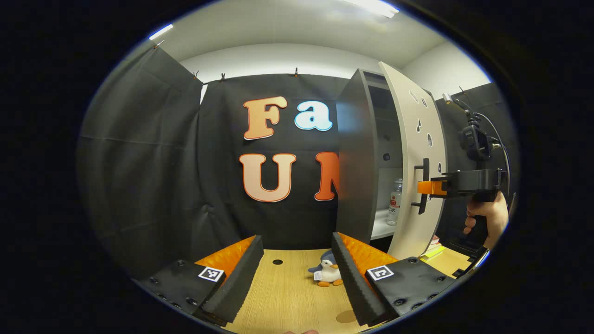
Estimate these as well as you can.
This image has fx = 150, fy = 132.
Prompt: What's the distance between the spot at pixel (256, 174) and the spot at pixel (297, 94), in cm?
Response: 65.9

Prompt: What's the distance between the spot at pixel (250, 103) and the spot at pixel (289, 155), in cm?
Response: 48.1

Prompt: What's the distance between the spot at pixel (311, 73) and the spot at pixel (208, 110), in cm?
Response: 82.8

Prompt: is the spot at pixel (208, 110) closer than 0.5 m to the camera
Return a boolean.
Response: false

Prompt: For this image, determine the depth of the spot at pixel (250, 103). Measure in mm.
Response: 863

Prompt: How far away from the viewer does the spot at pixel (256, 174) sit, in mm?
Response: 844

